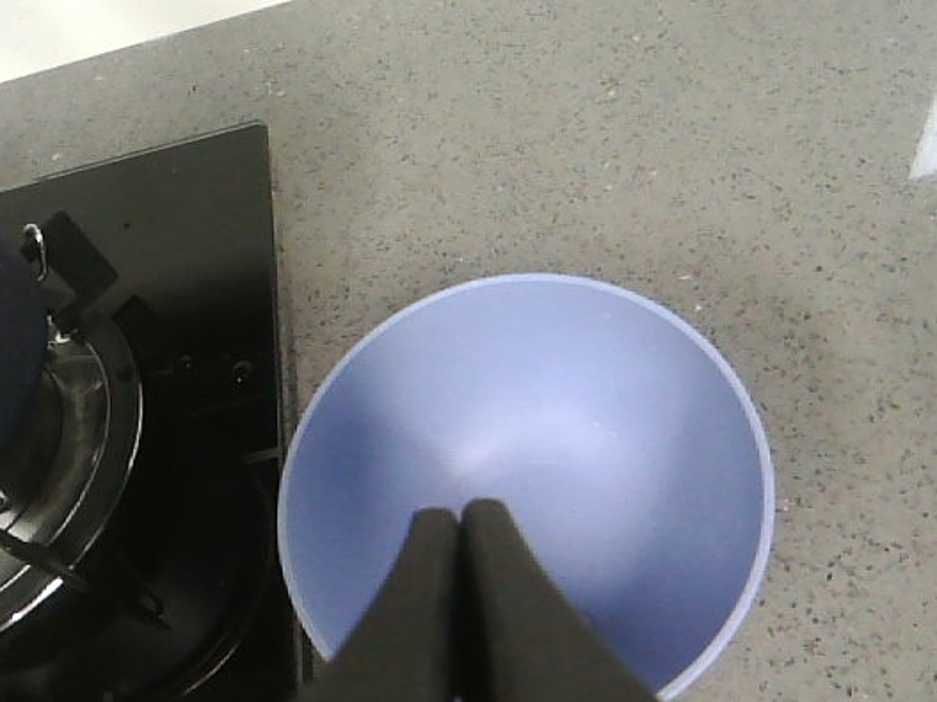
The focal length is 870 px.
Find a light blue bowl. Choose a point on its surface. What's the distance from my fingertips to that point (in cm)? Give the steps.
Where the fingertips would meet: pixel (469, 569), depth ≈ 11.7 cm
Light blue bowl: pixel (560, 397), depth ≈ 33.5 cm
Ahead = object depth - fingertip depth = 33.5 - 11.7 = 21.8 cm
Right of the fingertips ≈ 3.7 cm
Down from the fingertips ≈ -0.7 cm
Straight-line distance = √(ahead² + right² + down²) = √(21.8² + 3.7² + (-0.7)²) = 22.1 cm
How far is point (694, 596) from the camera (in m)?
0.262
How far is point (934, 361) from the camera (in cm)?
33.6
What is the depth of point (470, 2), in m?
0.505
